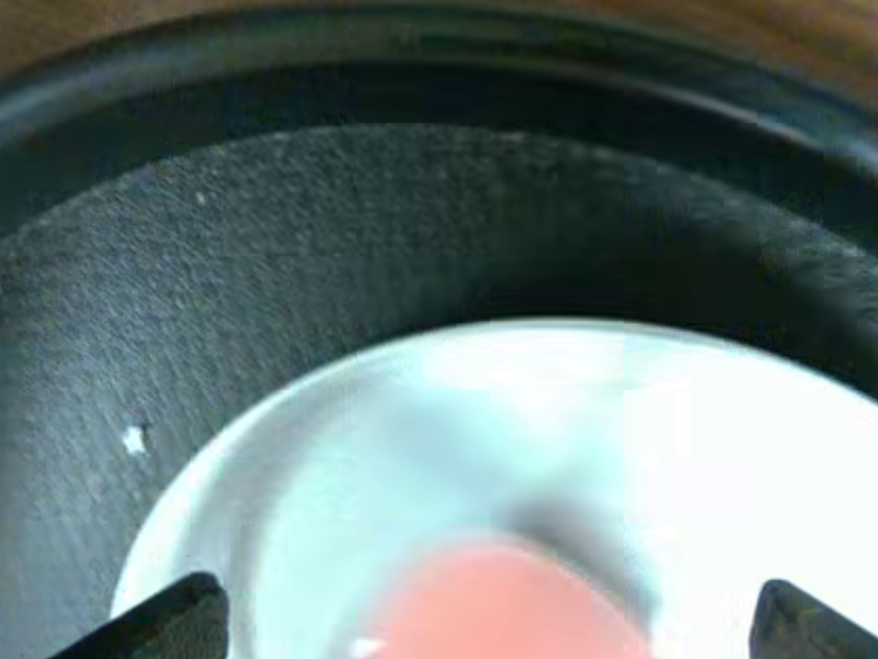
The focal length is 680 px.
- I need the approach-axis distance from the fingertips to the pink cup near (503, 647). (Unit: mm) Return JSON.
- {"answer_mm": 35}
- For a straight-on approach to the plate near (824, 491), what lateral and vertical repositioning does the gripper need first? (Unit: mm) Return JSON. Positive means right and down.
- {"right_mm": 61, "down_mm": -1}
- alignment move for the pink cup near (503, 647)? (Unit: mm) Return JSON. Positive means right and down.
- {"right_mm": 4, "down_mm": 44}
